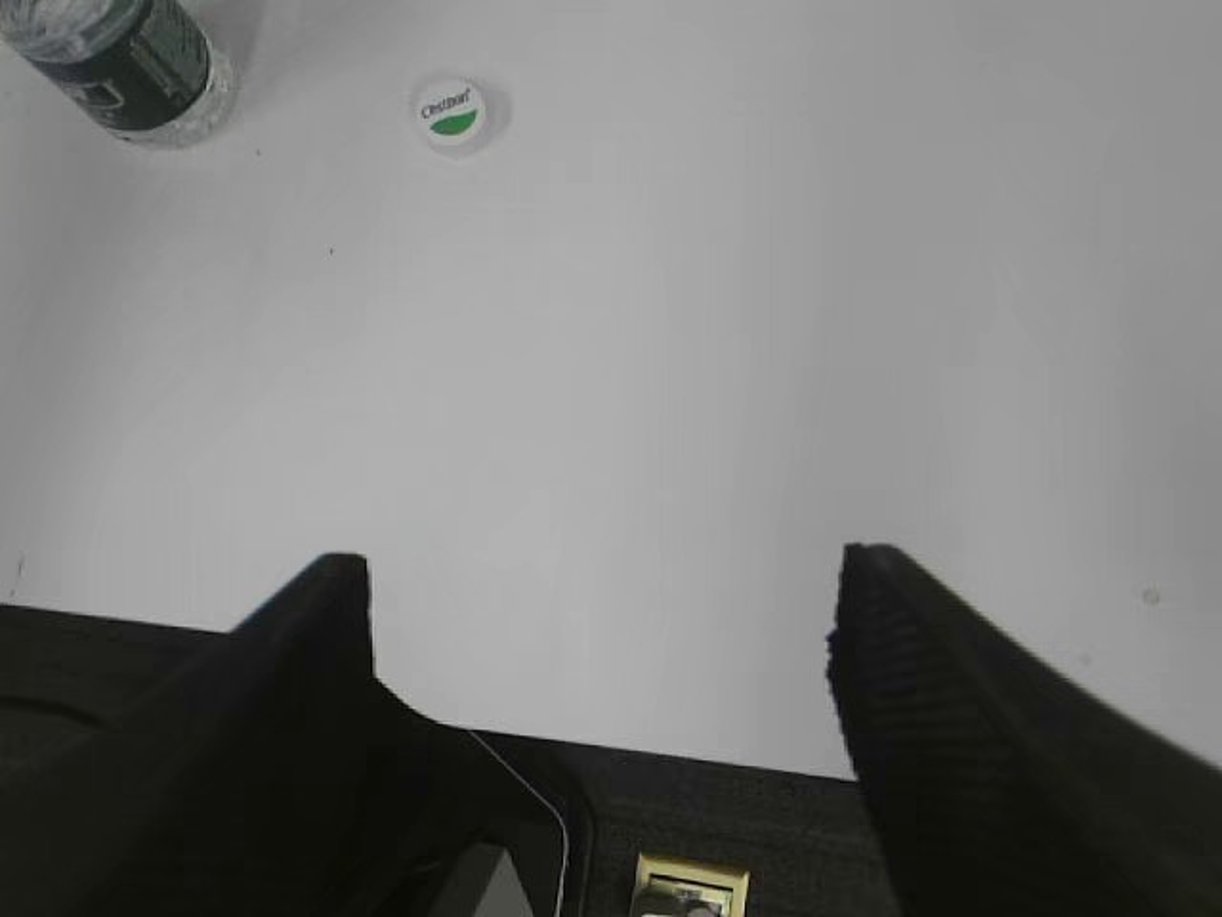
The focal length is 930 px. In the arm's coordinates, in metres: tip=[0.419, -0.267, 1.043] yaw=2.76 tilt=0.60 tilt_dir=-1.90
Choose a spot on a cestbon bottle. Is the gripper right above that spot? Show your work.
Cestbon bottle: at (119, 65)
Going straight down, the gripper lands at: (619, 600)
Offset right in the picture ≈ -0.180 m
Offset up in the picture ≈ 0.197 m
Picture right, in the arm's axes = (cos(yaw), sin(yaw)) = (cos(2.76), sin(2.76)) = (-0.928, 0.372)
Picture up, in the arm's axes = (-sin(yaw), cos(yaw)) = (-0.372, -0.928)
Move = offset right × picture right + offset up × picture up = -0.180 × (-0.928, 0.372) + 0.197 × (-0.372, -0.928) = (0.094, -0.250) m
New position = tip + move = (0.419, -0.267) + (0.094, -0.250) = (0.513, -0.517) m
Distance to move = √(0.094² + (-0.250)²) = 0.267 m
Lined up (within 0.02 m)? 0.267 ≥ 0.02, so no
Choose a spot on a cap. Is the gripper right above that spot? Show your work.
Cap: at (449, 111)
Going straight down, the gripper lands at: (619, 600)
Offset right in the picture ≈ -0.068 m
Offset up in the picture ≈ 0.205 m
Picture right, in the arm's axes = (cos(yaw), sin(yaw)) = (cos(2.76), sin(2.76)) = (-0.928, 0.372)
Picture up, in the arm's axes = (-sin(yaw), cos(yaw)) = (-0.372, -0.928)
Move = offset right × picture right + offset up × picture up = -0.068 × (-0.928, 0.372) + 0.205 × (-0.372, -0.928) = (-0.013, -0.216) m
New position = tip + move = (0.419, -0.267) + (-0.013, -0.216) = (0.406, -0.483) m
Distance to move = √((-0.013)² + (-0.216)²) = 0.216 m
Lined up (within 0.02 m)? 0.216 ≥ 0.02, so no
